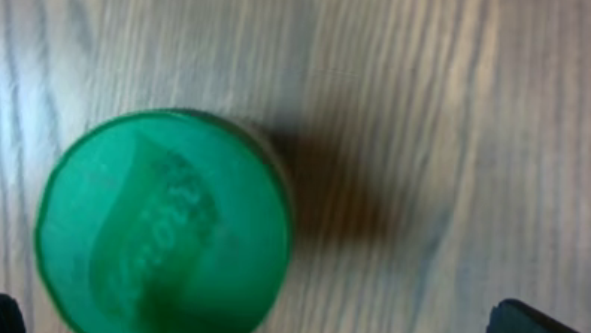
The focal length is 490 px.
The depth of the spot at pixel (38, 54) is 20.2 cm.
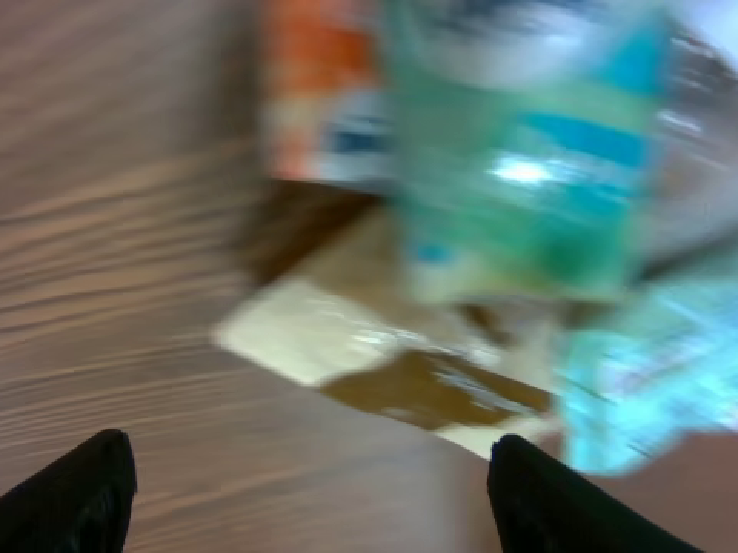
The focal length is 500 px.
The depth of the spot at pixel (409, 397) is 18.2 cm.
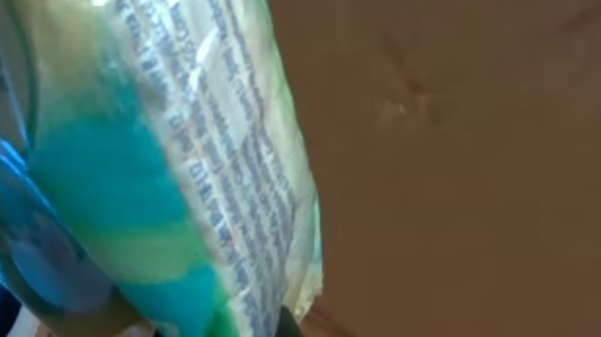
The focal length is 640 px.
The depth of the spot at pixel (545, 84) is 22.0 cm.
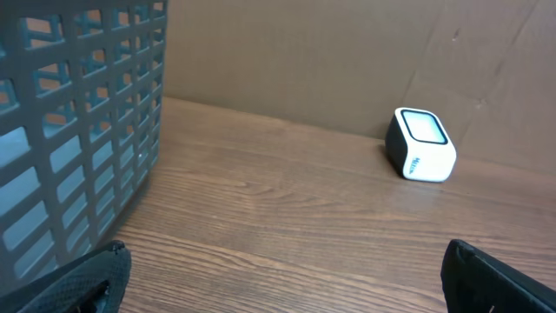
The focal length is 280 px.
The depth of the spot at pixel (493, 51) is 51.0 cm.
